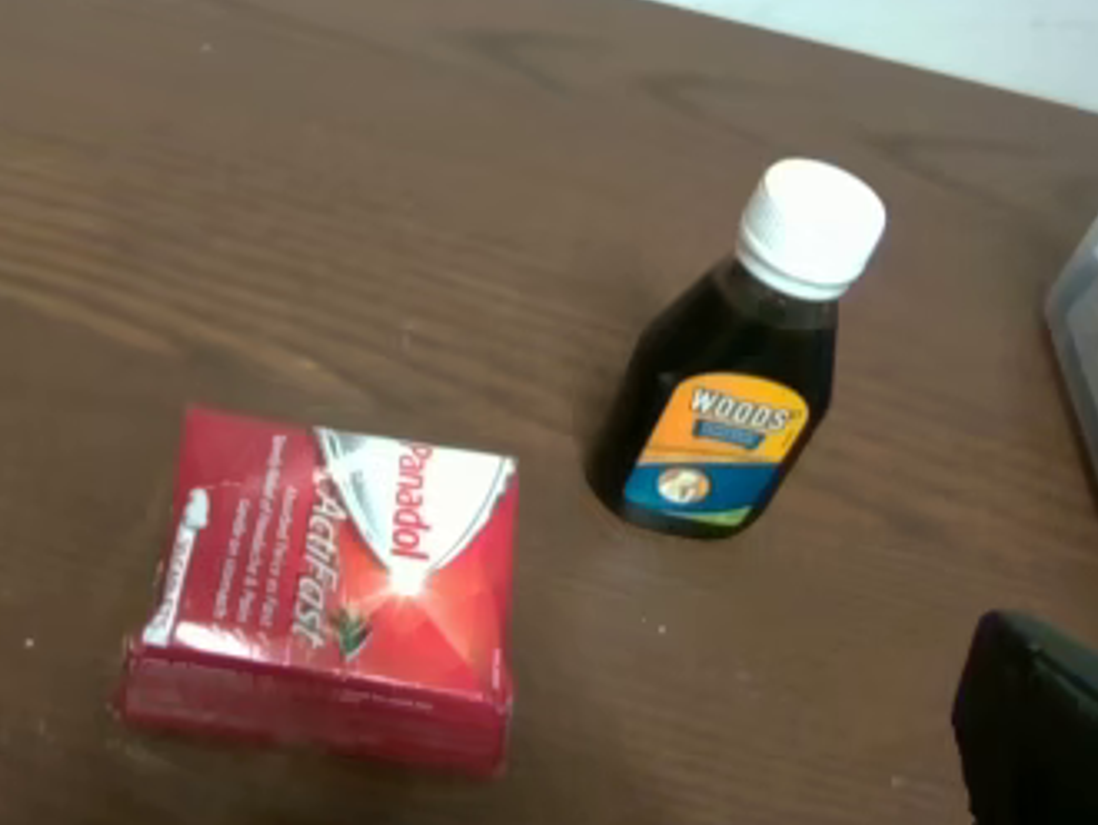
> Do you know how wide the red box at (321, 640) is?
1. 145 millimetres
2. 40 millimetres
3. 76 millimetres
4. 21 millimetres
3. 76 millimetres
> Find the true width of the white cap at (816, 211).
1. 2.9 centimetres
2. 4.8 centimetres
1. 2.9 centimetres
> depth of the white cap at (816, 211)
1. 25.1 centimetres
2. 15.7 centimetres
1. 25.1 centimetres
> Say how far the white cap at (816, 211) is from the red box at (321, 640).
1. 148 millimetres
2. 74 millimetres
1. 148 millimetres
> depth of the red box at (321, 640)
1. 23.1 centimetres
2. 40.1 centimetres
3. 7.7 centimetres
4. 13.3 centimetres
1. 23.1 centimetres
